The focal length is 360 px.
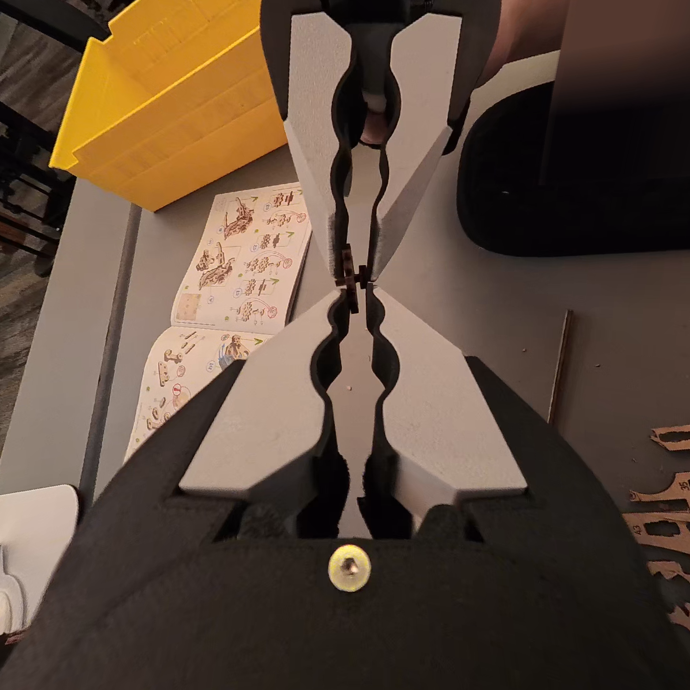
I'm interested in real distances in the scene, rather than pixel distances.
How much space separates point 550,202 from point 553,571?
0.213 m

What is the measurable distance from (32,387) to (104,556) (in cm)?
51.6

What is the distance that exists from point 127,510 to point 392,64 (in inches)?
6.24

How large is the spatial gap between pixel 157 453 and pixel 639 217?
0.240 metres

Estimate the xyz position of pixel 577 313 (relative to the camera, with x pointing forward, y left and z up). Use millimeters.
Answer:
(199, -136, 19)

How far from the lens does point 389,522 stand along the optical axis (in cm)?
21.9

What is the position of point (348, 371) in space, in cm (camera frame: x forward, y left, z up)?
(25.9, -0.4, -1.8)

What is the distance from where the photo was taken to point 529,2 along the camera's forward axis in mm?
176

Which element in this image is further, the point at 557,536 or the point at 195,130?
the point at 195,130

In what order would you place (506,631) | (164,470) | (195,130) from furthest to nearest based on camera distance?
(195,130) → (164,470) → (506,631)

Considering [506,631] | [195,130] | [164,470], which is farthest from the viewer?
[195,130]

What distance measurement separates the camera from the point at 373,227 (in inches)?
5.28

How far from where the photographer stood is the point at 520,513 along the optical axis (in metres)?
0.061

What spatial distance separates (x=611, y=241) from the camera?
0.190m

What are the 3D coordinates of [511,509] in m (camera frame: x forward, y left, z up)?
(0.062, -0.029, -0.028)

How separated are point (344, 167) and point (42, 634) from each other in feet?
0.483

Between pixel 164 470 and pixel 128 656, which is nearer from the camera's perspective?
pixel 128 656

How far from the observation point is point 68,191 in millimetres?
1637

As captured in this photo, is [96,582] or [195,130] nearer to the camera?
[96,582]

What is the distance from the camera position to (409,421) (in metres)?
0.078

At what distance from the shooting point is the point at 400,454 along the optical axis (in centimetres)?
7.1

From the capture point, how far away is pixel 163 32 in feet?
1.359

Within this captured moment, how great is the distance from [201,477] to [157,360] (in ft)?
1.004
